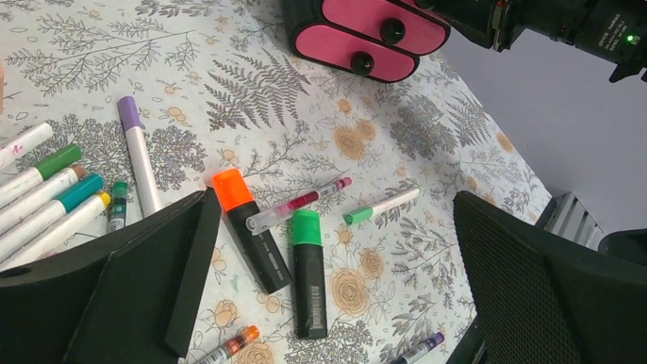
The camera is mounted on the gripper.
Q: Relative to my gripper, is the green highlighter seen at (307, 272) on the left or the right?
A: Left.
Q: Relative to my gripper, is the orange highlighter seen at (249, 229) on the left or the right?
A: Left.
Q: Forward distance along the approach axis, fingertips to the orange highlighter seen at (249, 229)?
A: 2.8 inches.
